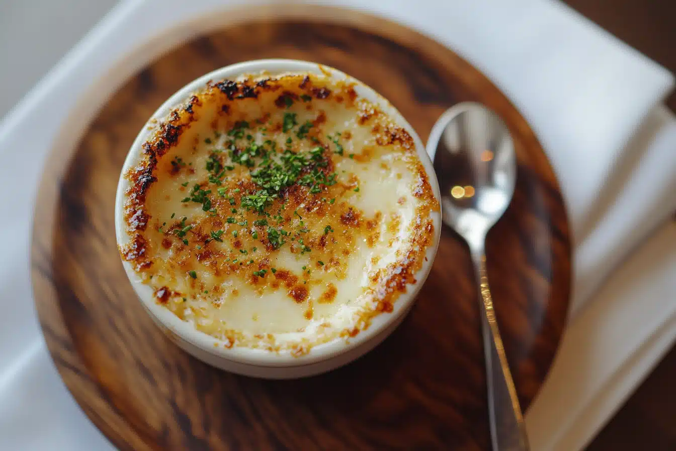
What's the biggest dimension of the spoon bowl at x=473, y=168? A rough figure will do.
Answer: Approx. 50 mm.
Tell me how wide the spoon bowl at x=473, y=168 is. A rough figure will do.
Answer: Approx. 28 mm.
open gripper how much for the crab brulee at x=279, y=211? A rough figure will do.
Answer: Approx. 95 mm.
Which lies at the greater depth: the ceramic dish at x=266, y=357 or the spoon bowl at x=473, y=168?
Answer: The spoon bowl.
53 mm wide hole, the ceramic dish at x=266, y=357 pass or not
Write 1 for yes and 0 for no.
Answer: 0
